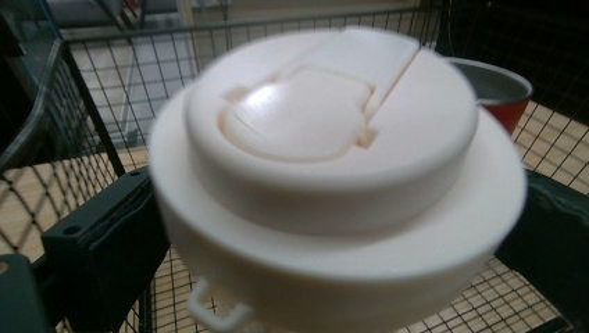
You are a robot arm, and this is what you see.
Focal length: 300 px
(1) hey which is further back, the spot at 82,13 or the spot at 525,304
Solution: The spot at 82,13.
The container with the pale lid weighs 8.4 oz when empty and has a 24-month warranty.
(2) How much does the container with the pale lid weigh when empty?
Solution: 8.4 oz
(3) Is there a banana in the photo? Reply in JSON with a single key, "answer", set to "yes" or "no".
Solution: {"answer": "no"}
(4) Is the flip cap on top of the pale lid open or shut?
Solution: Shut
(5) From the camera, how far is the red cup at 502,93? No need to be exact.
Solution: Approx. 8 in.
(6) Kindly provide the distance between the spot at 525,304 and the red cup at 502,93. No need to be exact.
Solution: Approx. 6 in.
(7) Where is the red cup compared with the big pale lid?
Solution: The red cup is behind the pale lid, to its right.
